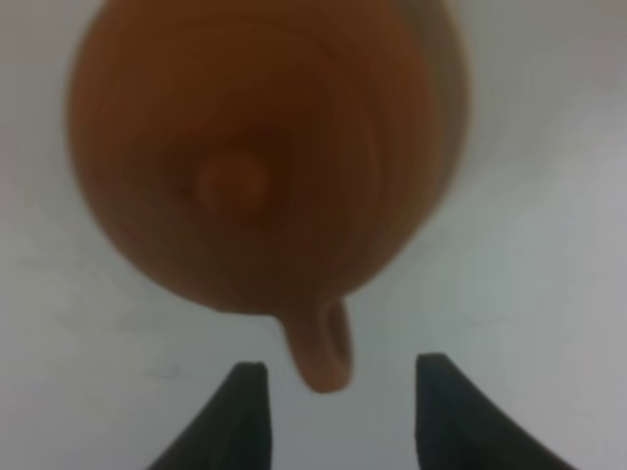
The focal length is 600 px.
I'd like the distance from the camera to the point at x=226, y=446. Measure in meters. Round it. 0.09 m.
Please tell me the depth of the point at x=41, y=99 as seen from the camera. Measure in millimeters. Maybe 190 mm.
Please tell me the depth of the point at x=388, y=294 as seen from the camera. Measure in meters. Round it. It's 0.20 m away.
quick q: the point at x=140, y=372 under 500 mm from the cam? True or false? true
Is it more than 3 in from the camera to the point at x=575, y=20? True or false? true
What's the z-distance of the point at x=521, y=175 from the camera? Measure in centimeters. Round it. Looks like 18 cm.
